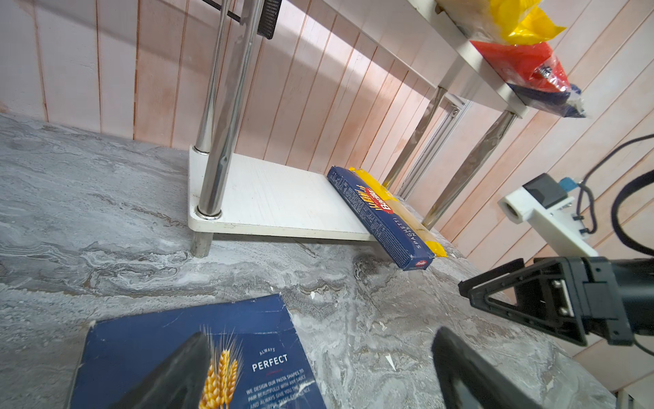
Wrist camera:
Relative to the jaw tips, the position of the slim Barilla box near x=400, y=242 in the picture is higher.
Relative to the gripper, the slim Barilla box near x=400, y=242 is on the right.
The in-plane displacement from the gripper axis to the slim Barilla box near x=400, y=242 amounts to 12.4 centimeters to the right and 11.6 centimeters down.
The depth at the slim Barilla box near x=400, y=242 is 35.8 centimeters.
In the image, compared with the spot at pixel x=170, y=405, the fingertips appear higher.
